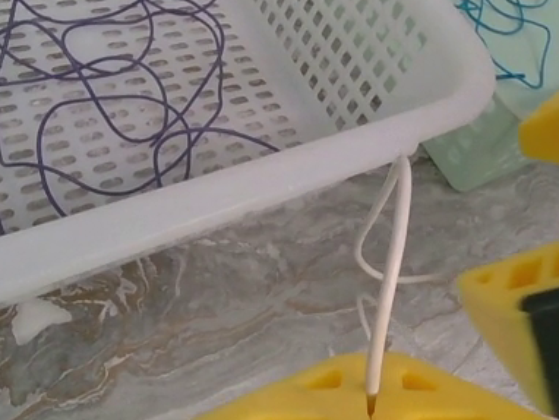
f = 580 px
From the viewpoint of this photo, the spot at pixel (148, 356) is 10.0 inches away.
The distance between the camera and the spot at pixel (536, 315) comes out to 4.9 inches.
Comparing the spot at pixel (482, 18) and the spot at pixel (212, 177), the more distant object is the spot at pixel (482, 18).
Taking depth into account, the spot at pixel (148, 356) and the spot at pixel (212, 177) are 4.3 inches apart.
